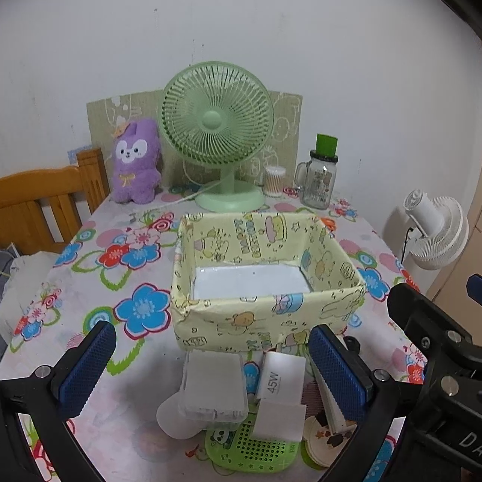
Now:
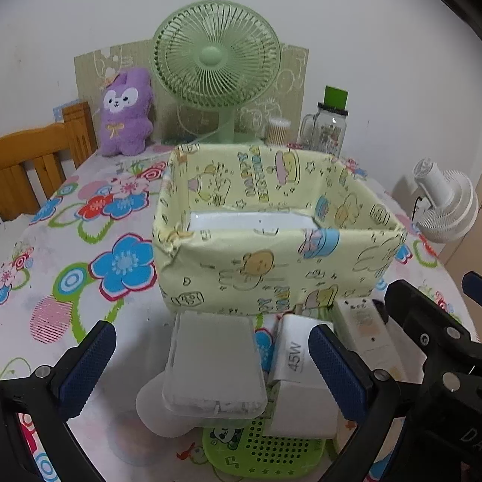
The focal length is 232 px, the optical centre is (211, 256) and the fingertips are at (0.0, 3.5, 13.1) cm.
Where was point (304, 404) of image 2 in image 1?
[278, 416]
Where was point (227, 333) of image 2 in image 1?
[223, 366]
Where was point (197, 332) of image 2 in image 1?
[201, 364]
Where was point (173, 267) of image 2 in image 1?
[185, 321]
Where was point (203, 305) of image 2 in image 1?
[206, 345]
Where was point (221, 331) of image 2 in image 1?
[219, 364]
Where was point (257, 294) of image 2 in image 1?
[246, 337]
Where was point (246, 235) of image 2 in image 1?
[234, 302]
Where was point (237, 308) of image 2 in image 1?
[231, 347]
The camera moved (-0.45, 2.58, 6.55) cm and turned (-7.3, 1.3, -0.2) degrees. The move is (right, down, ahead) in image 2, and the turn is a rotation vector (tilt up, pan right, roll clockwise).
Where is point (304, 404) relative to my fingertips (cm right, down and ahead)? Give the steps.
In image 1: (278, 416)
Lens distortion: noticeable, but triangulation still works here
With the camera's turn undone = (278, 416) rotated by (7.3, -1.3, 0.2) degrees = (267, 375)
Parallax in x = 267 − 304 = -37 px
Pixels from centre = 267 − 211 = 56 px
Depth = (focal length × move right − pixels from centre × move ahead) ÷ parallax = (232 × (-0.45) − 56 × 6.55) ÷ (-37) = (-104.4 − 366.8) ÷ (-37) = -471.2 ÷ (-37) = 12.7 cm
Right of the camera ≈ 6.5 cm
Down from the camera ≈ 10.2 cm
Offset = (right, down, depth) − fingertips = (6.5, 10.2, 12.7) − (0.0, 3.5, 13.1) = (6.5, 6.7, -0.4) cm
Is that point where the fingertips would close? no
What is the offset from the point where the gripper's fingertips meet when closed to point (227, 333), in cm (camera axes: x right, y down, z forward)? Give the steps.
In image 1: (223, 366)
Lens distortion: small
With the camera's turn undone = (223, 366) rotated by (7.3, -1.3, 0.2) degrees = (217, 332)
Parallax in x = 217 − 227 = -10 px
Pixels from centre = 217 − 211 = 6 px
Depth = (focal length × move right − pixels from centre × move ahead) ÷ parallax = (232 × (-0.45) − 6 × 6.55) ÷ (-10) = (-104.4 − 39.3) ÷ (-10) = -143.7 ÷ (-10) = 14.4 cm
Right of the camera ≈ 1.1 cm
Down from the camera ≈ 5.0 cm
Offset = (right, down, depth) − fingertips = (1.1, 5.0, 14.4) − (0.0, 3.5, 13.1) = (1.1, 1.5, 1.3) cm
Is that point where the fingertips would close? maybe
